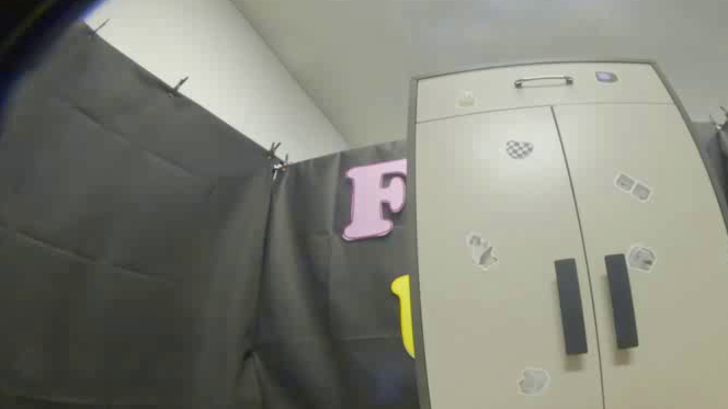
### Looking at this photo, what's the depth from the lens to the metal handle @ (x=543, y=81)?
0.622 m.

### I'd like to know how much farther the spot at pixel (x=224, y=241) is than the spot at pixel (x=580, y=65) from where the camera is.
0.558 m.

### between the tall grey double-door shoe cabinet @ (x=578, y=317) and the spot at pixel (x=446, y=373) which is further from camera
The spot at pixel (x=446, y=373).

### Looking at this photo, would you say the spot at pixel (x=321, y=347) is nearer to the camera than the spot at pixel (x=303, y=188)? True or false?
True.

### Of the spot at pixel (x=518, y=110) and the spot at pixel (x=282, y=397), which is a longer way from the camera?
The spot at pixel (x=282, y=397).

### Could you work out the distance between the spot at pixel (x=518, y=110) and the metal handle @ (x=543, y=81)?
0.110 m.

